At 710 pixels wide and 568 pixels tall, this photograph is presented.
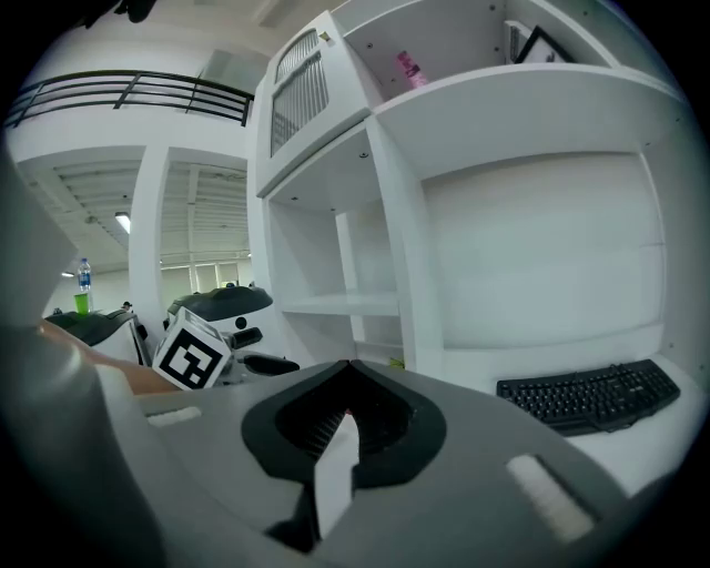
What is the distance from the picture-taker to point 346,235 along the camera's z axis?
0.589m

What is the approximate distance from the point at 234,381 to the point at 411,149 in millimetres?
419

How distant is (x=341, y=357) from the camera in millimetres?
461

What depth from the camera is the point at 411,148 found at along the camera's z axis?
0.239 m

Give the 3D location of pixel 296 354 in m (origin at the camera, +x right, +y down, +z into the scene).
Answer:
(-0.128, 0.165, 0.347)

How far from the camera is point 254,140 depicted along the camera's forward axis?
112.7 centimetres

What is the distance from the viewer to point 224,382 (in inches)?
5.33

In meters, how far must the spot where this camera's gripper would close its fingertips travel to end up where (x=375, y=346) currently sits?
0.401

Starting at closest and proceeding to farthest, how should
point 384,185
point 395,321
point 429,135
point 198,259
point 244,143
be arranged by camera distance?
point 384,185, point 429,135, point 395,321, point 244,143, point 198,259

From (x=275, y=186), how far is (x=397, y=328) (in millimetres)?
506

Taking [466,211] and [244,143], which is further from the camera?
[244,143]

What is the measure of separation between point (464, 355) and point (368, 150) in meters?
0.468

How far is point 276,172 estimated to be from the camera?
0.891 ft

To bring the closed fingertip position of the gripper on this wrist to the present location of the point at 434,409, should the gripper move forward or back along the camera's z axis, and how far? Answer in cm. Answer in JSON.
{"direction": "back", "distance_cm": 5.4}

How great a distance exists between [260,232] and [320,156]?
3.560ft

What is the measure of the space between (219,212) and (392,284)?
3.289 meters

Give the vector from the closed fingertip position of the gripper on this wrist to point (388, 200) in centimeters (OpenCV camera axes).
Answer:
(4.6, -14.2, 6.7)

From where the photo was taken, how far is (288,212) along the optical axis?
0.362m

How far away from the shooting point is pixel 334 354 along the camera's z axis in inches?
17.32

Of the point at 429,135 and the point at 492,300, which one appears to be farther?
the point at 492,300

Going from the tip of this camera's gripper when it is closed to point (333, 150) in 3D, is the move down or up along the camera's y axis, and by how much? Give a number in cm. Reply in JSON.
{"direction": "up", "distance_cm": 24.8}

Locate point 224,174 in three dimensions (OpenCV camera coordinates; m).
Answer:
(-1.610, -1.320, 1.578)

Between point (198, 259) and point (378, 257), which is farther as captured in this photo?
point (198, 259)

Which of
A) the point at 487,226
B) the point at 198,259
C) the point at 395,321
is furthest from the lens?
the point at 198,259

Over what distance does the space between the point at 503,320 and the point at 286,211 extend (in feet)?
1.901

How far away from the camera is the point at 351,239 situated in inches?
22.76

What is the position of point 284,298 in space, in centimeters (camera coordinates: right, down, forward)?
(-14.7, 3.9, 33.9)
